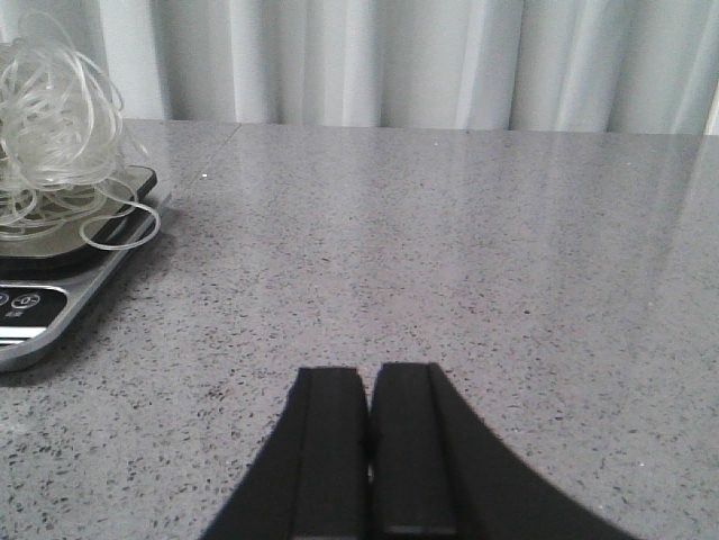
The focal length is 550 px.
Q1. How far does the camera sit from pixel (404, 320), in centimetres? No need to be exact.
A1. 30 centimetres

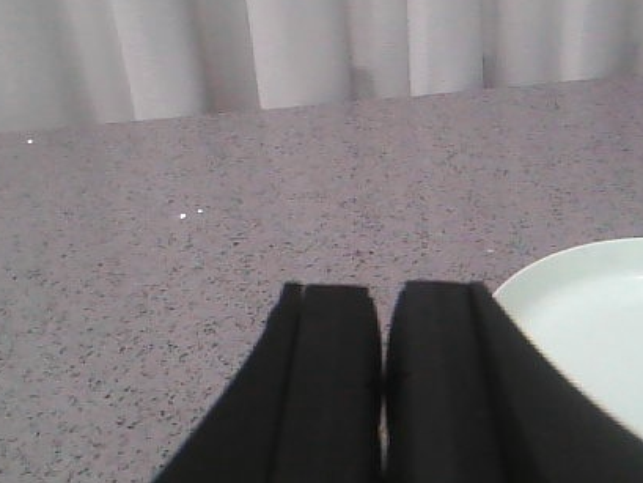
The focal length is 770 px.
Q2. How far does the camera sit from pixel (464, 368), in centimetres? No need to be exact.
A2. 10 centimetres

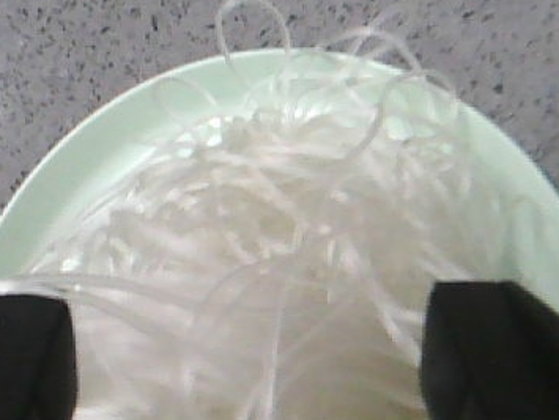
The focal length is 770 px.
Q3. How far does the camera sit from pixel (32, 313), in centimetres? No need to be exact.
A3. 10 centimetres

